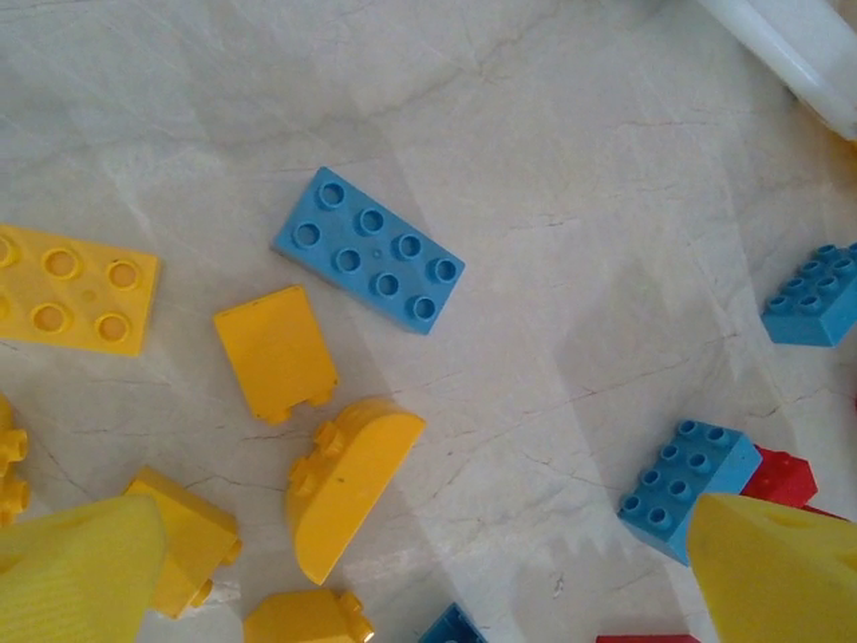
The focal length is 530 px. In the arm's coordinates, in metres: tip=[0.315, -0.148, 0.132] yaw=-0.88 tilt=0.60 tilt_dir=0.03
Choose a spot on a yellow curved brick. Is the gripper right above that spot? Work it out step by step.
Yellow curved brick: at (346, 469)
Where the gripper would land: (306, 419)
Error right in the image: about 0.007 m
Error up in the image: about -0.012 m
Image right, in the arm's axes = (cos(yaw), sin(yaw)) = (cos(-0.88), sin(-0.88)) = (0.637, -0.771)
Image up, in the arm's axes = (-sin(yaw), cos(yaw)) = (0.771, 0.637)
Move = error right * image right + error up * image up = 0.007 * (0.637, -0.771) + (-0.012) * (0.771, 0.637) = (-0.005, -0.013) m
Target = tip + move = (0.315, -0.148) + (-0.005, -0.013) = (0.310, -0.161) m
Distance to move = sqrt((-0.005)^2 + (-0.013)^2) = 0.014 m
Lined up (within 0.02 m)? 0.014 < 0.02, so yes
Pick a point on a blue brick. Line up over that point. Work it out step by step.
Blue brick: at (370, 249)
Where the gripper would land: (306, 419)
Error right in the image: about 0.020 m
Error up in the image: about 0.062 m
Image right, in the arm's axes = (cos(yaw), sin(yaw)) = (cos(-0.88), sin(-0.88)) = (0.637, -0.771)
Image up, in the arm's axes = (-sin(yaw), cos(yaw)) = (0.771, 0.637)
Move = error right * image right + error up * image up = 0.020 * (0.637, -0.771) + 0.062 * (0.771, 0.637) = (0.061, 0.024) m
Target = tip + move = (0.315, -0.148) + (0.061, 0.024) = (0.376, -0.124) m
Distance to move = sqrt(0.061^2 + 0.024^2) = 0.066 m
Lined up already (within 0.02 m)? 0.066 >= 0.02, so no
